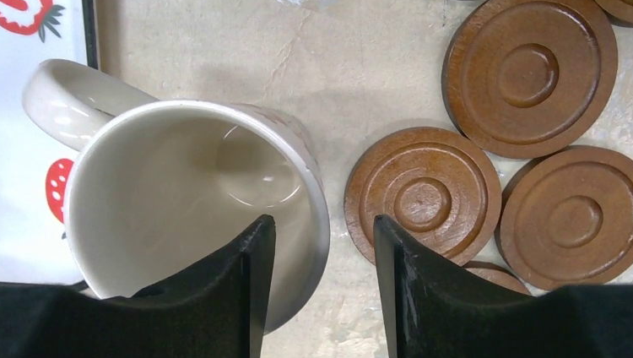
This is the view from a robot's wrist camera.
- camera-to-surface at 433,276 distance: 0.083 meters
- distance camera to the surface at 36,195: 0.272 meters
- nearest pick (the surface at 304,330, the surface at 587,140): the surface at 587,140
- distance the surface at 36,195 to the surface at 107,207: 0.179 meters
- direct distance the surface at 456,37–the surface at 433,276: 0.194 meters
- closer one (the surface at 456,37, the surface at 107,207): the surface at 107,207
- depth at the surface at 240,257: 0.098 meters
